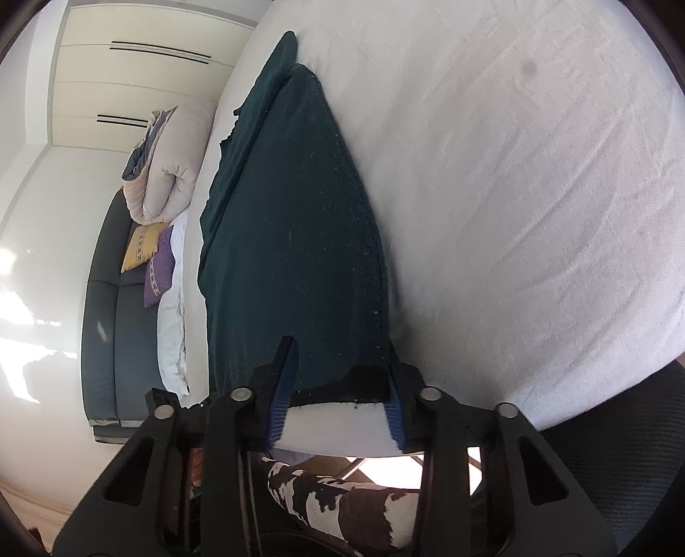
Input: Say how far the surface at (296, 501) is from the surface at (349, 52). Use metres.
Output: That's roughly 0.615 m.
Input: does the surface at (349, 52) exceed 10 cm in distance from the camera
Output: yep
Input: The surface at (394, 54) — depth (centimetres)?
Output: About 13.9 cm from the camera.
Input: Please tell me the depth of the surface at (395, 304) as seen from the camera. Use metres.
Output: That's 0.133 m.
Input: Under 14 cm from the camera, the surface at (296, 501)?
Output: nope
